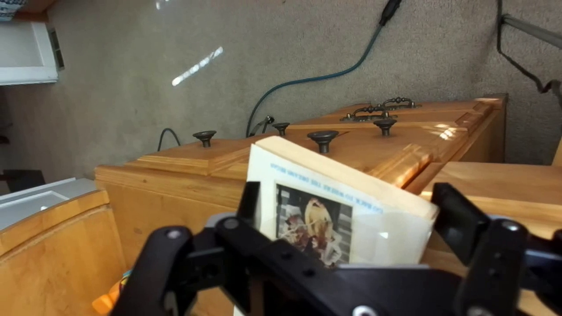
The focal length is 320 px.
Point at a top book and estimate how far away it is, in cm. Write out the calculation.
Position in the image: (350, 218)
Edges: (247, 177), (422, 252)
Size in the image = sqrt((422 - 247)^2 + (252 - 177)^2) = 190 px
Actual size: about 10.1 cm
Distance = focal length * actual size / size in the image = 320 * 10.1 / 190 = 17.0 cm
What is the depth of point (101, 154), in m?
2.400
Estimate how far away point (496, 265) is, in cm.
8.8
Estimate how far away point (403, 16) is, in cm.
84.6
